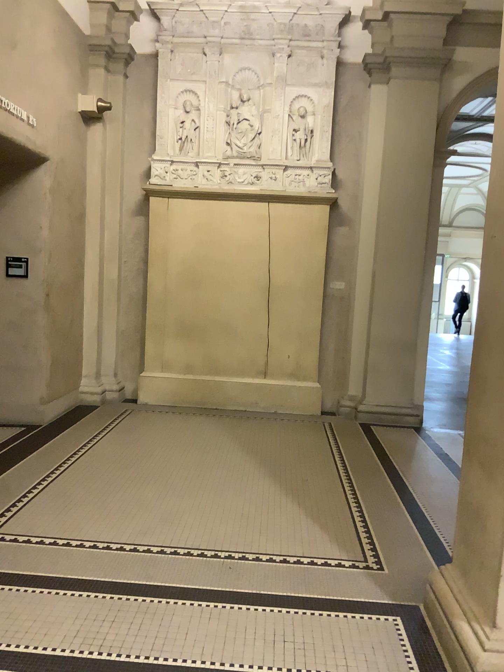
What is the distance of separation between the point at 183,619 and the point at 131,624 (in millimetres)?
240

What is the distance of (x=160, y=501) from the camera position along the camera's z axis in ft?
12.9

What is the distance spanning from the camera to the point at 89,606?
8.81 feet

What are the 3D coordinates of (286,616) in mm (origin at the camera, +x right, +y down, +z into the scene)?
(168, 1381, 2680)

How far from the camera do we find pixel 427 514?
4008 millimetres

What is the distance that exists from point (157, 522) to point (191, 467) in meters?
1.05

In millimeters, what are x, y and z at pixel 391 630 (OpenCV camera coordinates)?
(655, 1408, 2615)

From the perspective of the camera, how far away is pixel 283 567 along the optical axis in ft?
10.3

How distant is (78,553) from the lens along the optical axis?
124 inches

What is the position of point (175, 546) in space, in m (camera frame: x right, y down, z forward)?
(-0.44, 1.29, 3.31)

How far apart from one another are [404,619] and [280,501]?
1460 mm

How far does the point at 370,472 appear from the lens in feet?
15.4

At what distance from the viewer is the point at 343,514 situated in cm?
389

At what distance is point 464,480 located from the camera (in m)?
2.63

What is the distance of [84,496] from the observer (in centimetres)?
393
